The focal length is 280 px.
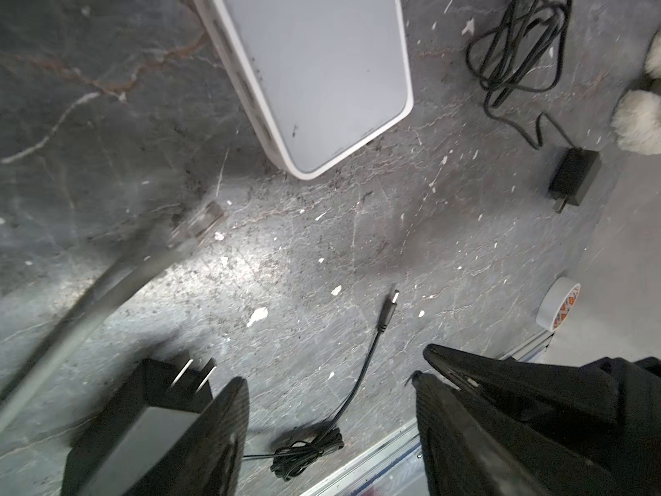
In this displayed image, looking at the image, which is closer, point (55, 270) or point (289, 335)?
point (55, 270)

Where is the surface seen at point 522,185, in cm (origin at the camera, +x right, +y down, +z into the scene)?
(19.2, -5.9, 27.3)

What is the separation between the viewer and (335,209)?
0.156 meters

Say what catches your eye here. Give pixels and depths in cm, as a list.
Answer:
- black adapter [143,420]: 11.2 cm

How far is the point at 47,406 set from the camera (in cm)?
11.6

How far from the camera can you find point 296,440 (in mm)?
223

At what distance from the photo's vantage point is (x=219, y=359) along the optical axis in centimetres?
15.3

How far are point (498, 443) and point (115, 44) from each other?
7.71 inches

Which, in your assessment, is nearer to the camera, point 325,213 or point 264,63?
point 264,63

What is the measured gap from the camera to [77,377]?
11.7 cm

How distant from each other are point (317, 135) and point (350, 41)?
0.034 meters

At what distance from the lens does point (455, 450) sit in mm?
69

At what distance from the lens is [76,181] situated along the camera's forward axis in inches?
3.64

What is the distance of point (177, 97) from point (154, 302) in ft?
0.262

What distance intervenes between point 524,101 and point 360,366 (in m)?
0.242

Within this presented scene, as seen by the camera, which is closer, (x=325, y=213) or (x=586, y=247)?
(x=325, y=213)

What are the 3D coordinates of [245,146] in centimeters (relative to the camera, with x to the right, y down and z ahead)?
(-3.6, -4.1, 11.7)

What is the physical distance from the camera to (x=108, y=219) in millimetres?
101
